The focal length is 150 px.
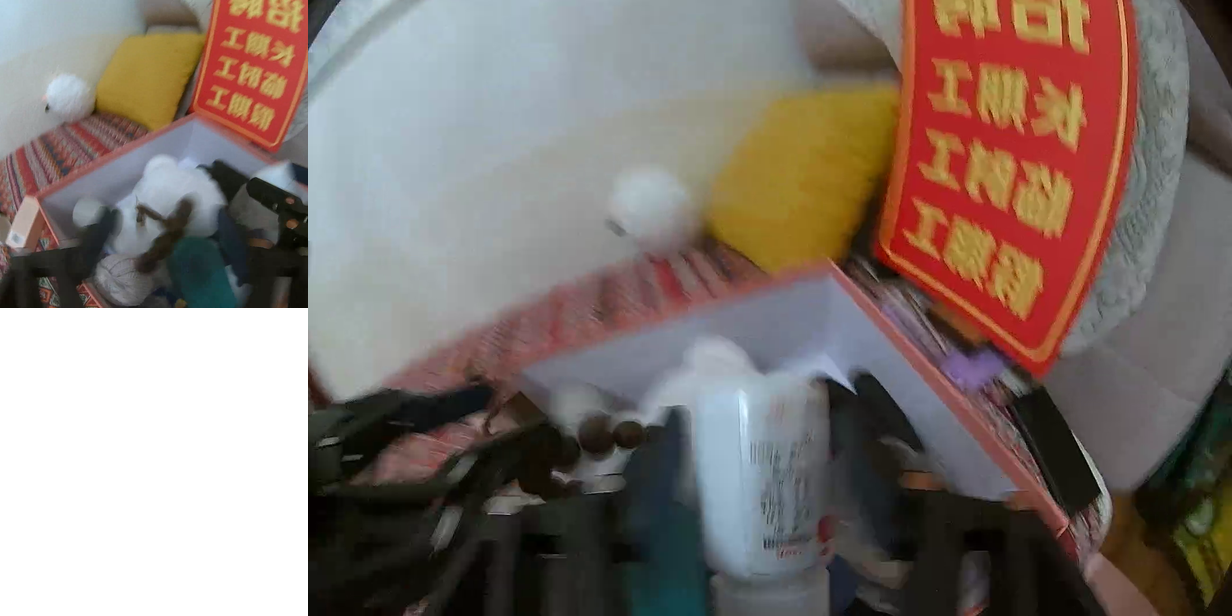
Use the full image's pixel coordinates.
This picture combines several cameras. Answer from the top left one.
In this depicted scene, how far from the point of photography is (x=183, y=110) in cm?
54.9

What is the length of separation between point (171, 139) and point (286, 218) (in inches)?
11.50

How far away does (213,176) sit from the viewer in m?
0.31

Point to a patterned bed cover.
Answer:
(55,151)

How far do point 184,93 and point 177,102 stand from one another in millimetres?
46

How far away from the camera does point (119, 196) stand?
0.30 metres

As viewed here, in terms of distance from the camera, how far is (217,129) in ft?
1.06

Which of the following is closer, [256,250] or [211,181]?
[256,250]

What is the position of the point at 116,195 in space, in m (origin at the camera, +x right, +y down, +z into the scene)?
(-0.080, 0.088, 0.295)

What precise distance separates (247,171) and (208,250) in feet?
0.69

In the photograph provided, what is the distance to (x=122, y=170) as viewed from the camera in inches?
10.93

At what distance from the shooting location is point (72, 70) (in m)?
0.49

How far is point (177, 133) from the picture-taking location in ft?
1.14

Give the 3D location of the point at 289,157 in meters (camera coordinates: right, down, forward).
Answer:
(0.481, 0.008, 0.359)

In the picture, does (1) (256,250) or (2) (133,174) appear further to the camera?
(2) (133,174)

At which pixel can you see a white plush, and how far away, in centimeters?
[171,203], 23.2 centimeters

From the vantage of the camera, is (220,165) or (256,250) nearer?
(256,250)

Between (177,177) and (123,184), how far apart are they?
0.11 m

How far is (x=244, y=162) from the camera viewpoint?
11.34 inches
